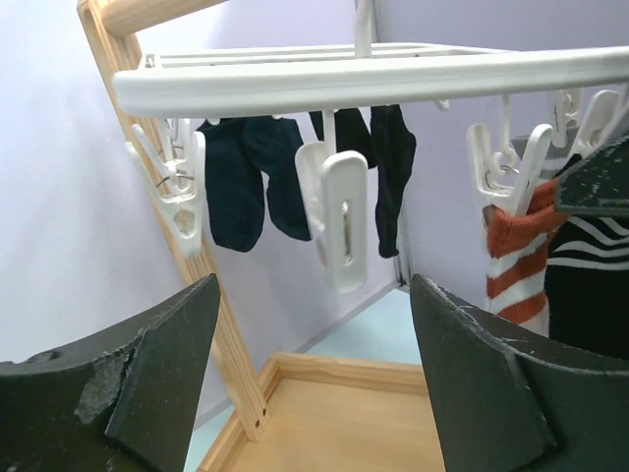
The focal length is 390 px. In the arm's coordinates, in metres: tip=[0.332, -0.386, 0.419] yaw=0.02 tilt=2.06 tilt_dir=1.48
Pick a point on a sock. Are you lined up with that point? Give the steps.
Sock: at (518, 240)
Spot straight below the gripper: below the picture
Gap right in the picture: about 0.089 m
Gap up in the picture: about 0.020 m
Picture right, in the arm's axes = (cos(yaw), sin(yaw)) = (cos(0.02), sin(0.02)) = (1.000, 0.020)
Picture up, in the arm's axes = (-sin(yaw), cos(yaw)) = (-0.020, 1.000)
Move = gap right * picture right + gap up * picture up = 0.089 * (1.000, 0.020) + 0.020 * (-0.020, 1.000) = (0.089, 0.022) m
Target = tip + move = (0.332, -0.386) + (0.089, 0.022) = (0.421, -0.364) m
Distance to move = sqrt(0.089^2 + 0.022^2) = 0.092 m
Lined up (within 0.02 m)? 0.092 >= 0.02, so no
